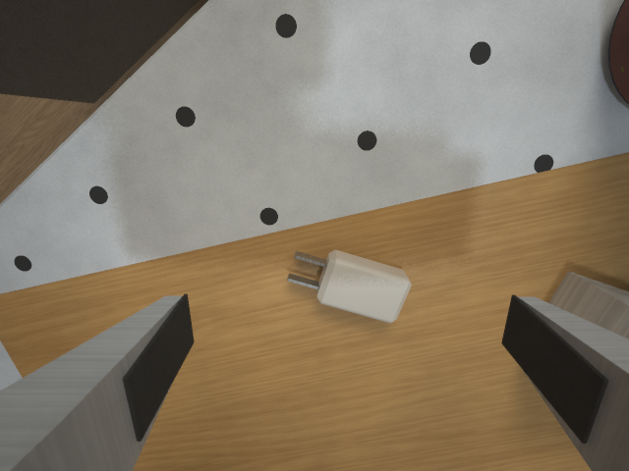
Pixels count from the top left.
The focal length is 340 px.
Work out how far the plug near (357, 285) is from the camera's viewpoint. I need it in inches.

6 in

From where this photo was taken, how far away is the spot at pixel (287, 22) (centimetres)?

15 cm

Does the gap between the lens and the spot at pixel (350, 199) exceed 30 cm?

no

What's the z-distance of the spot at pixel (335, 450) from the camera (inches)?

9 in

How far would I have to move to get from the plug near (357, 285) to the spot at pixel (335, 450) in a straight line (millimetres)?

124 mm

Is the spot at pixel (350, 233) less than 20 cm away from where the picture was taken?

yes

